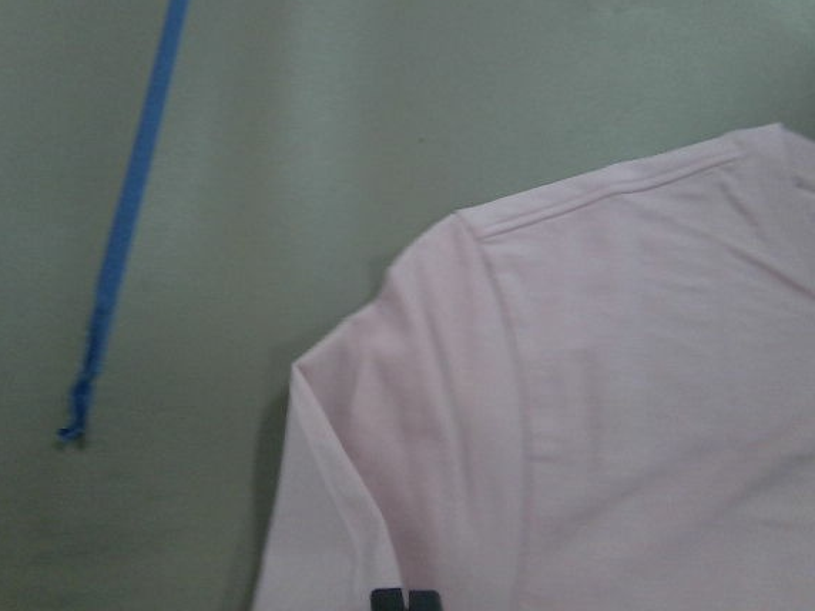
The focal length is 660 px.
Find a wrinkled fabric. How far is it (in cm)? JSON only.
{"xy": [560, 419], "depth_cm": 24.3}
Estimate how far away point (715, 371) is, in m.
0.252
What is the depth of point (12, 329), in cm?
25.4
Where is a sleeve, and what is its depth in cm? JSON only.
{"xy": [398, 489], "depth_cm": 23.2}
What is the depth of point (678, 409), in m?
0.246
